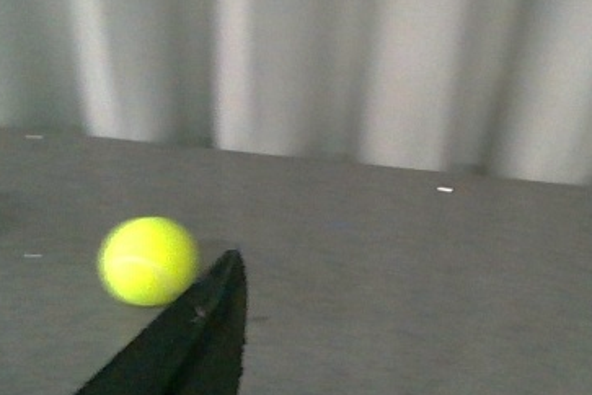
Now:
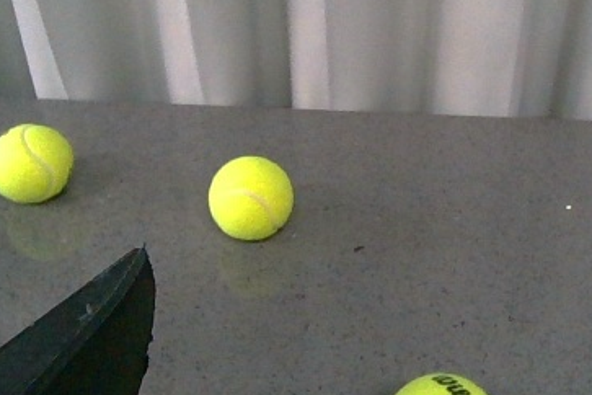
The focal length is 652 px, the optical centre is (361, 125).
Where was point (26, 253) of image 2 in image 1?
out of view
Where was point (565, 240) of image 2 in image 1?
[474, 318]
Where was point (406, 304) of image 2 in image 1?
[301, 388]
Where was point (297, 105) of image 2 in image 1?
[219, 145]
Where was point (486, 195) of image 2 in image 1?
[401, 261]
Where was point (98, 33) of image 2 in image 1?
[12, 56]
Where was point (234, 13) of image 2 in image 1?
[156, 47]
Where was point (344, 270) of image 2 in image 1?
hidden
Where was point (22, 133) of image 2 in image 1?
out of view
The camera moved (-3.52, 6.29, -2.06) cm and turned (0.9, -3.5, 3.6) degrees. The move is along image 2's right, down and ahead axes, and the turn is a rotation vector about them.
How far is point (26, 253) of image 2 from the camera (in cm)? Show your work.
Same point in image 1: out of view, so can't triangulate
Estimated depth: about 51.5 cm
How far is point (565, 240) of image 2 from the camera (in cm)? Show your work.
Same point in image 1: (474, 318)
Lens distortion: small
Corrected for the turn = (474, 318) rotated by (-0.9, 3.5, -3.6) degrees = (529, 323)
Shift in y = 323 - 240 = 83 px
Pixels from centre = 323 - 125 = 198 px
Depth = (focal length * move down - pixels from centre * move ahead) / shift = (652 * 6.29 - 198 * (-2.06)) / 83 = (4101.08 - (-407.88)) / 83 = 4508.96 / 83 = 54.3 cm
